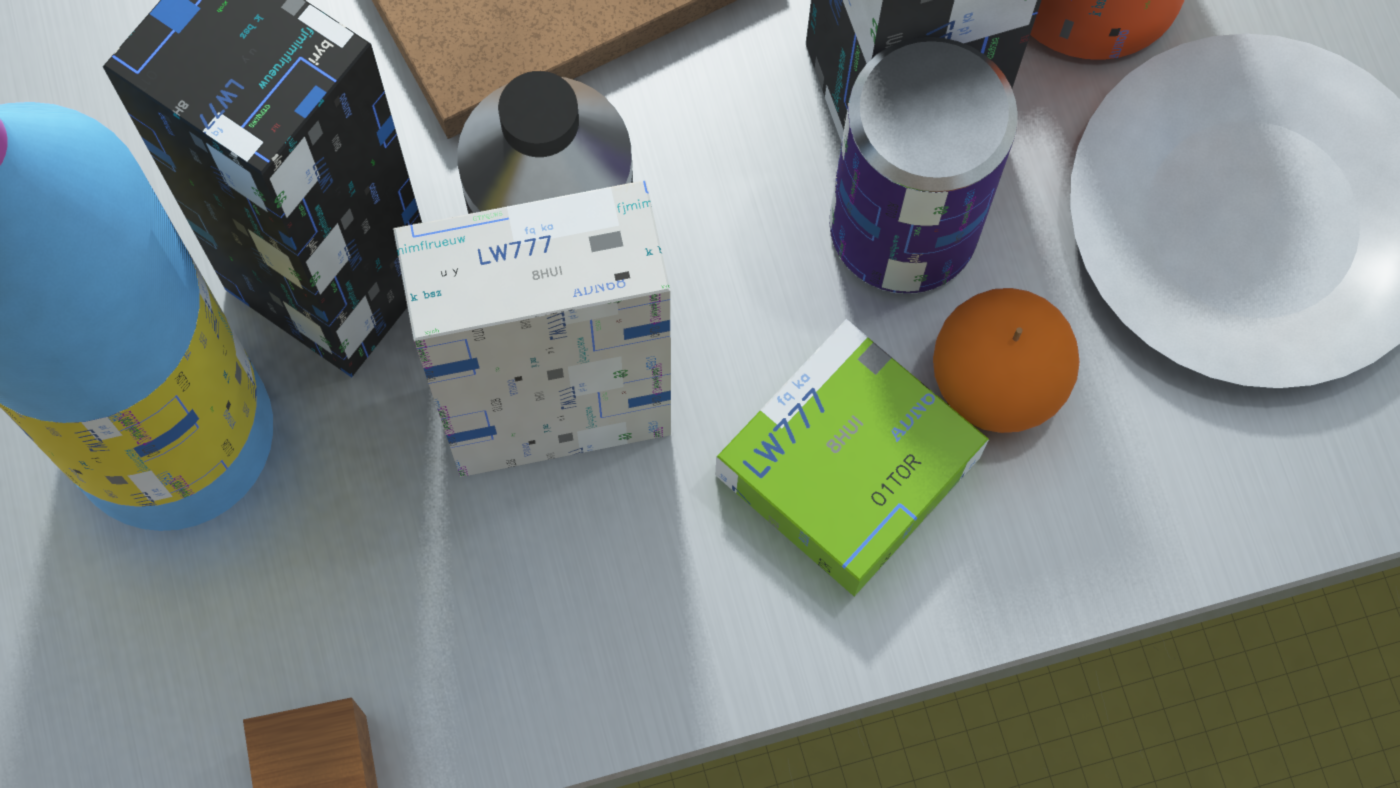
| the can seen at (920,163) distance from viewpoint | 85.7 cm |
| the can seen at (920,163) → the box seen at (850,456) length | 13.1 cm |
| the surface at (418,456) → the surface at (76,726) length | 17.8 cm |
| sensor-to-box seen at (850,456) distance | 91.6 cm |
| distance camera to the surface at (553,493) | 94.1 cm |
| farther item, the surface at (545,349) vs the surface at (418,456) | the surface at (418,456) |
